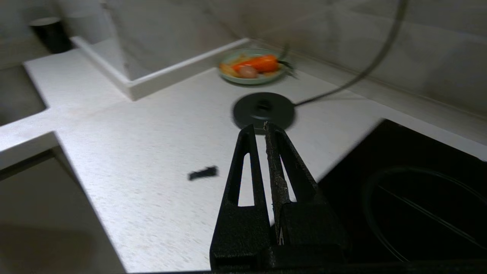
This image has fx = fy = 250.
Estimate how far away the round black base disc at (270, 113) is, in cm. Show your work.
Physical span: about 12.7 cm
Opposite edges: (233, 113), (294, 113)
Apparent span = 294 - 233 = 61 px
Distance from the camera = focal length * physical span / apparent span = 250 * 12.7 / 61 = 52.0 cm
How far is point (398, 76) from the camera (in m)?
0.537
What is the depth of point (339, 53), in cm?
60.4
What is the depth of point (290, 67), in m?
0.638
